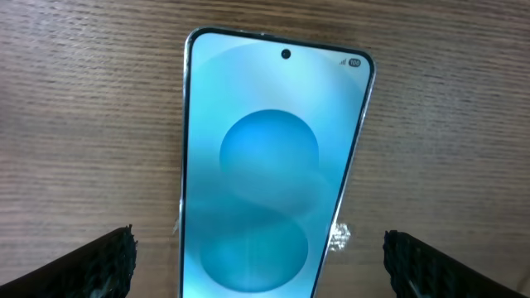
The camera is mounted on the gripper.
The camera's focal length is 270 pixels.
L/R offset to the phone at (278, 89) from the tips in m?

Right by 0.006 m.

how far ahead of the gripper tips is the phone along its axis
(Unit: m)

0.030 m.

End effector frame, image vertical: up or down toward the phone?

Up.

